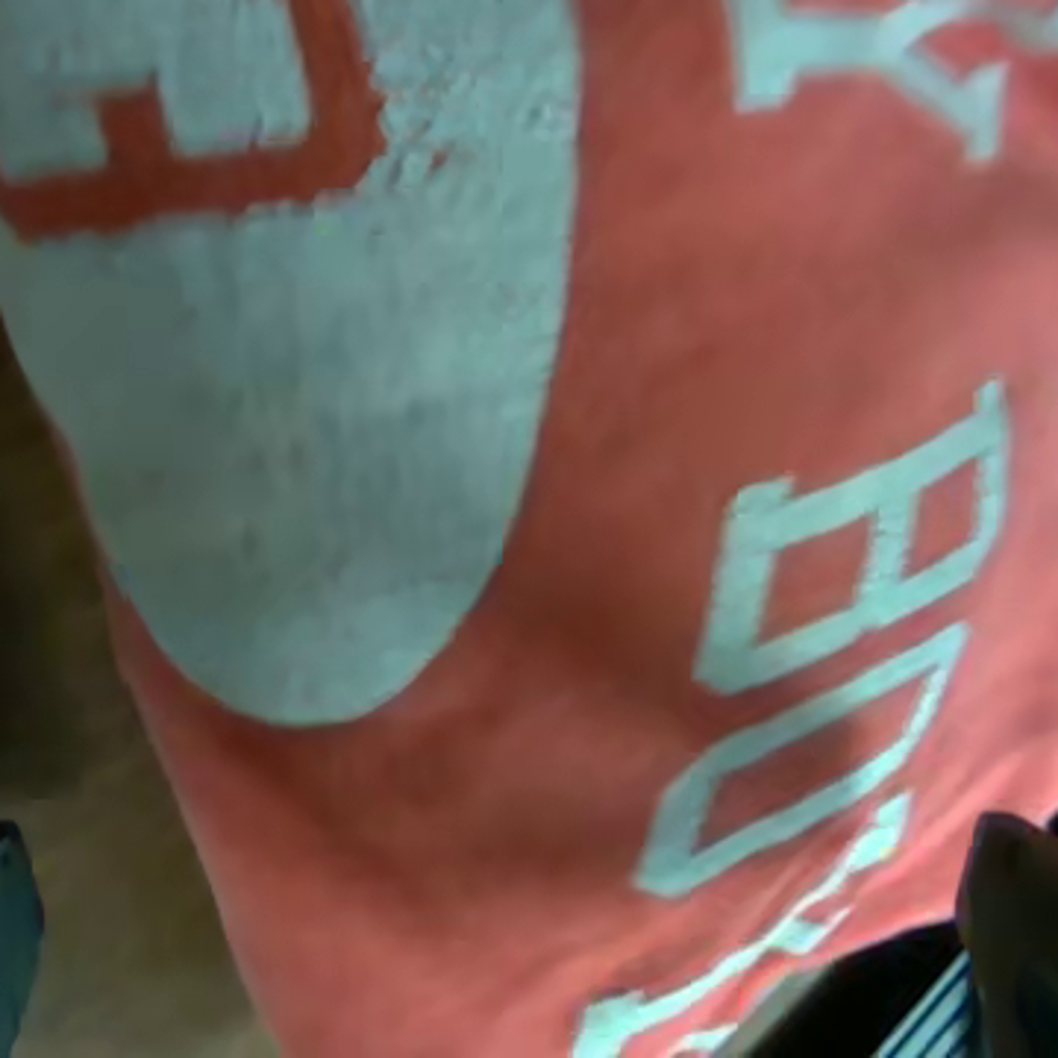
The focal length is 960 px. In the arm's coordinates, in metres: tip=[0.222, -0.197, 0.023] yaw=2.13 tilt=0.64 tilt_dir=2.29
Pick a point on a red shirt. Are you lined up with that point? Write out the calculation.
Red shirt: pixel (668, 365)
Going straight down, the gripper lands at: (497, 869)
Error right in the image ≈ 0.012 m
Error up in the image ≈ 0.051 m
Image right, in the arm's axes = (cos(yaw), sin(yaw)) = (cos(2.13), sin(2.13)) = (-0.531, 0.848)
Image up, in the arm's axes = (-sin(yaw), cos(yaw)) = (-0.848, -0.531)
Move = error right × image right + error up × image up = 0.012 × (-0.531, 0.848) + 0.051 × (-0.848, -0.531) = (-0.050, -0.017) m
New position = tip + move = (0.222, -0.197) + (-0.050, -0.017) = (0.172, -0.214) m
Distance to move = √((-0.050)² + (-0.017)²) = 0.053 m
Lined up (within 0.02 m)? 0.053 ≥ 0.02, so no
